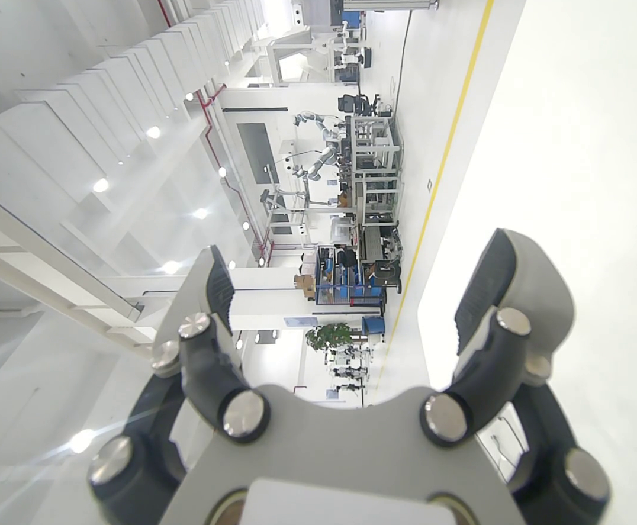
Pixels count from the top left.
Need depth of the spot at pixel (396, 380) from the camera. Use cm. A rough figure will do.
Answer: 475 centimetres.
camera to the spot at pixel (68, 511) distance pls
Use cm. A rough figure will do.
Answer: Looks like 442 centimetres.
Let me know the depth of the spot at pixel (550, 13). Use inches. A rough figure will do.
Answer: Maybe 10 inches.
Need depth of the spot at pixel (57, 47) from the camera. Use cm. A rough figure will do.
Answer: 329 centimetres, roughly.
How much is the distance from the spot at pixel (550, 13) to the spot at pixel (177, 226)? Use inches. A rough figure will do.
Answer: The distance is about 257 inches.
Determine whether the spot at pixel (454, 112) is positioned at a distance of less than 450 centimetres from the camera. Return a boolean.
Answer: true
